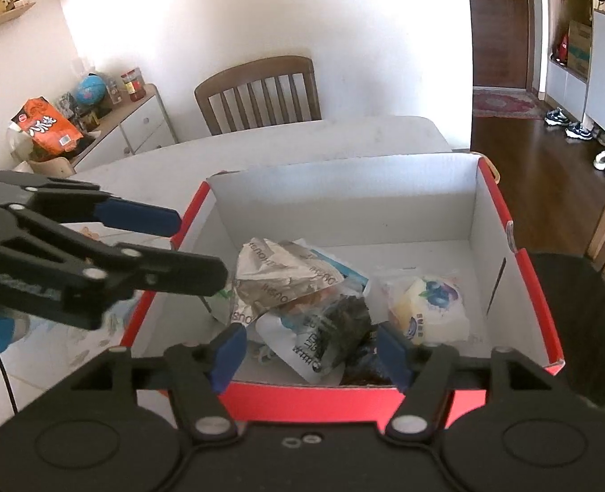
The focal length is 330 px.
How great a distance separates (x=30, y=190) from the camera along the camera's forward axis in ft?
0.437

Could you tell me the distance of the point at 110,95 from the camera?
1.221 m

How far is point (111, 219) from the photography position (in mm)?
183

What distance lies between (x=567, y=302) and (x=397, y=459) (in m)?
0.763

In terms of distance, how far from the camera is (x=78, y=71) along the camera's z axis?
3.722ft

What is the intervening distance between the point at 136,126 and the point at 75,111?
1.098 feet

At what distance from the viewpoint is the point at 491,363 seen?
0.073m

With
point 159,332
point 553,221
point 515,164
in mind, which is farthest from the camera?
point 515,164

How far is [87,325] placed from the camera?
8.9 centimetres

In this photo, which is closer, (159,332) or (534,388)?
(534,388)

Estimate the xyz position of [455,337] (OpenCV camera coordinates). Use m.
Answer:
(0.108, 0.064, 0.212)

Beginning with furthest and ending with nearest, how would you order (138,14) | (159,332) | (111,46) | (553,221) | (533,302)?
(553,221), (111,46), (138,14), (159,332), (533,302)

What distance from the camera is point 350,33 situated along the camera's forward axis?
1.022 m

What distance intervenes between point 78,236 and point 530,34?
10.683 ft

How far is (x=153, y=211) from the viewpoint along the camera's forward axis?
0.201 m

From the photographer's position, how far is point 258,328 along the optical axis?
253 mm

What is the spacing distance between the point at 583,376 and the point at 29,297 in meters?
0.763

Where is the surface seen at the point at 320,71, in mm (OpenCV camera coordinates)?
(65, -664, 1144)

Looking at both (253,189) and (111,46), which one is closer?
(253,189)

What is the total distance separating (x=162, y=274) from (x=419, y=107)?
1302 mm

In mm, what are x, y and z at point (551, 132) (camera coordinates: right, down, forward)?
(1782, -832, 1800)

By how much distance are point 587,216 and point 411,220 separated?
1.610 m
